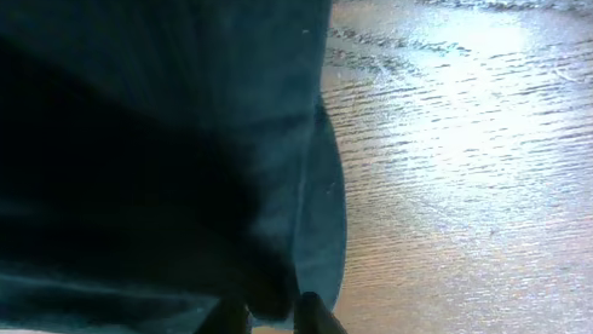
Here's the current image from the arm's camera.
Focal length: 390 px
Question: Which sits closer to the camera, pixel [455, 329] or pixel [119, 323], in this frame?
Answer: pixel [119, 323]

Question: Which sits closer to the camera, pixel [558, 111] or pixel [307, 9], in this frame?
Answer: pixel [307, 9]

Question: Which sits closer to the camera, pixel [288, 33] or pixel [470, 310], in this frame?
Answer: pixel [288, 33]

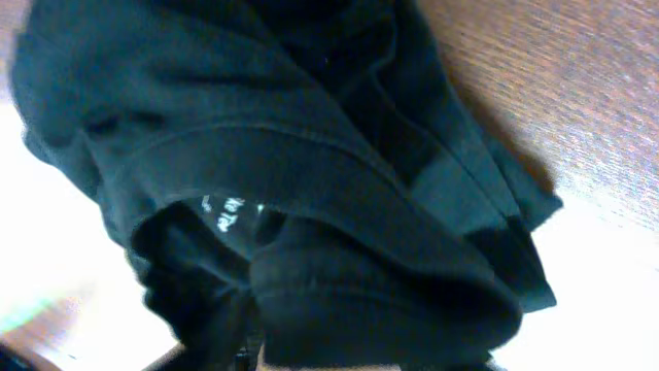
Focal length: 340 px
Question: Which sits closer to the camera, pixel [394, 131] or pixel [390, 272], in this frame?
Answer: pixel [390, 272]

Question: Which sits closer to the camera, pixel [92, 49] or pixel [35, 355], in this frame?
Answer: pixel [92, 49]

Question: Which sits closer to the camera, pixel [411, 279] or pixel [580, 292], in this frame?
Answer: pixel [411, 279]

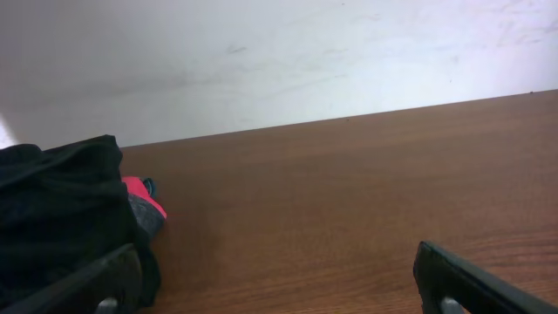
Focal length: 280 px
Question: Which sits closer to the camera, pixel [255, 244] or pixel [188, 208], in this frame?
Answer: pixel [255, 244]

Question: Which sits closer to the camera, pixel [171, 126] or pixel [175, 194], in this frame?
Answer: pixel [175, 194]

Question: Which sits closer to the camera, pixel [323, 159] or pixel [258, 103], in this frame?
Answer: pixel [323, 159]

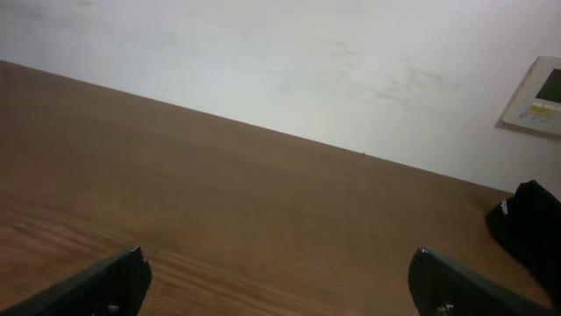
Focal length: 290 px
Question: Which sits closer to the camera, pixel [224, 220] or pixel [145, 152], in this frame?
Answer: pixel [224, 220]

